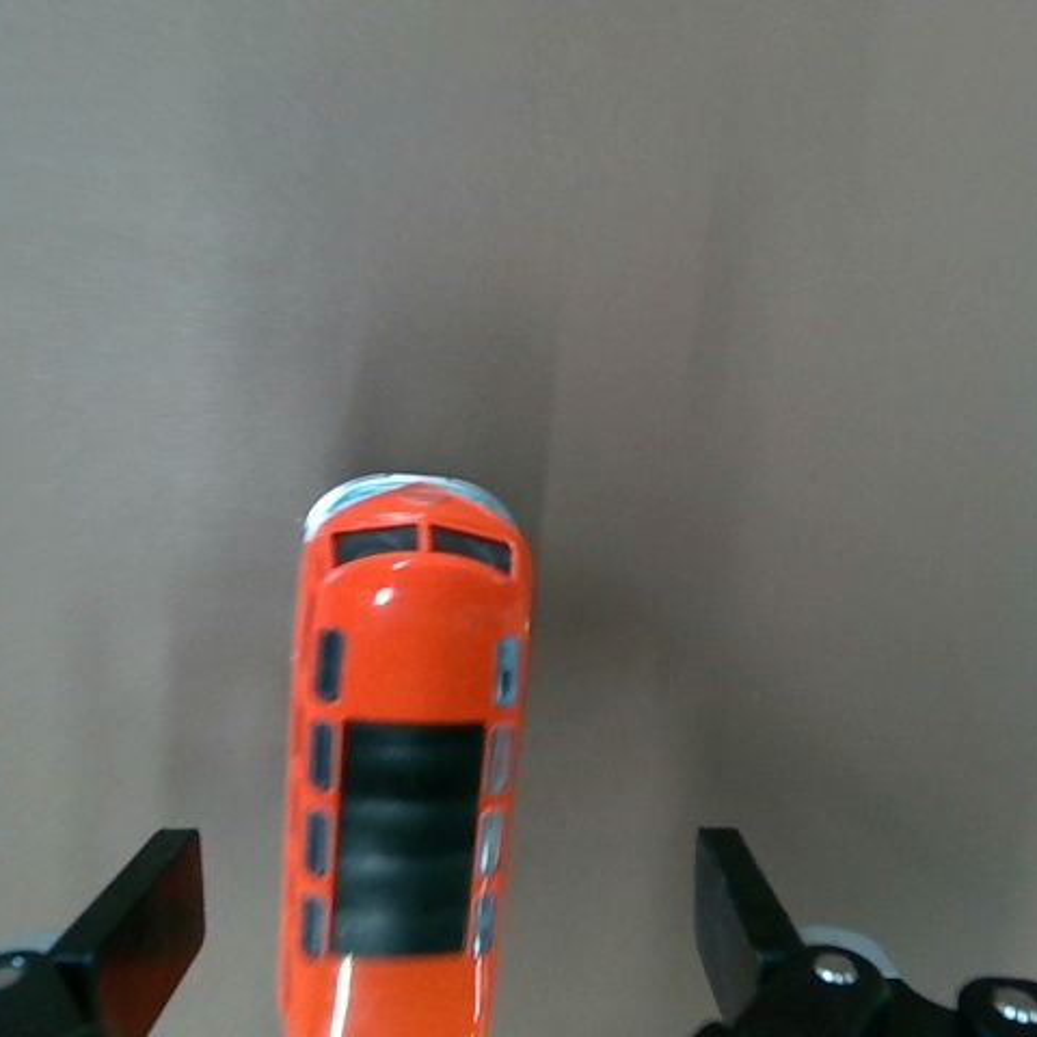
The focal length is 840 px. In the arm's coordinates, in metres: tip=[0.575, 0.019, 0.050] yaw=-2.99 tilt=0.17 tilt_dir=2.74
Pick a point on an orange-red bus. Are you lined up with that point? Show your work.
Orange-red bus: at (413, 605)
Going straight down, the gripper lands at: (451, 844)
Gap right in the image ≈ -0.006 m
Gap up in the image ≈ 0.049 m
Image right, in the arm's axes = (cos(yaw), sin(yaw)) = (cos(-2.99), sin(-2.99)) = (-0.989, -0.151)
Image up, in the arm's axes = (-sin(yaw), cos(yaw)) = (0.151, -0.989)
Move = gap right · image right + gap up · image up = -0.006 · (-0.989, -0.151) + 0.049 · (0.151, -0.989) = (0.013, -0.048) m
Target = tip + move = (0.575, 0.019) + (0.013, -0.048) = (0.588, -0.029) m
Distance to move = √(0.013² + (-0.048)²) = 0.050 m
Lined up (within 0.02 m)? 0.050 ≥ 0.02, so no
